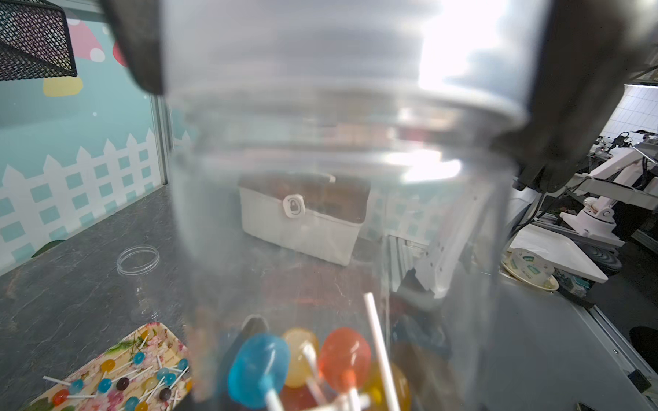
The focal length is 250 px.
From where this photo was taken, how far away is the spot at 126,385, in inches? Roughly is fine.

13 in

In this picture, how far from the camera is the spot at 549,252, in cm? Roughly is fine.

87 cm

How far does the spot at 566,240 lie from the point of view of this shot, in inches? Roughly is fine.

38 in

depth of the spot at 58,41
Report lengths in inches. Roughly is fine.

13 in

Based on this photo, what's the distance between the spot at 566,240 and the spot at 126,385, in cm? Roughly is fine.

137 cm

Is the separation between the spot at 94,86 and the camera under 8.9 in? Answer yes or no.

no

